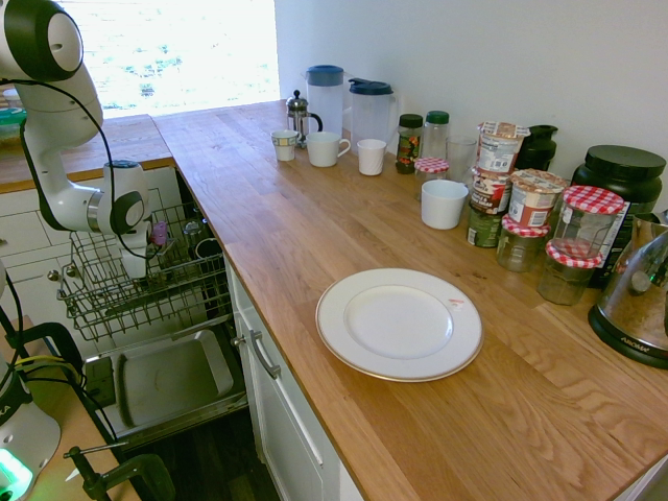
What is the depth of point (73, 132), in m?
0.67
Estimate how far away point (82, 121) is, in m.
0.67
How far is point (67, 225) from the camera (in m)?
0.82
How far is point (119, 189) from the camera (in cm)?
83.9
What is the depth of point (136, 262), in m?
0.93
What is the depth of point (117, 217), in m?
0.82
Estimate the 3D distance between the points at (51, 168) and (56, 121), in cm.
14.3
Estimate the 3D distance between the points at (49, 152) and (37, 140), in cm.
2.8
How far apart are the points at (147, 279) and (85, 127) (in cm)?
49.0
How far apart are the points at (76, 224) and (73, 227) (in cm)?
1.1
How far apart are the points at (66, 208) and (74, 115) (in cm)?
23.5
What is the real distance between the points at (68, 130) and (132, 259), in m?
0.34
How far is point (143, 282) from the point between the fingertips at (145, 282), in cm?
1.2
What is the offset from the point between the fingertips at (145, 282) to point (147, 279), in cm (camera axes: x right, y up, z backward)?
1.3, 1.0, 1.6
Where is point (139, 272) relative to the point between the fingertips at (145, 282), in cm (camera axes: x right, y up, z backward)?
4.9, 3.3, 13.6
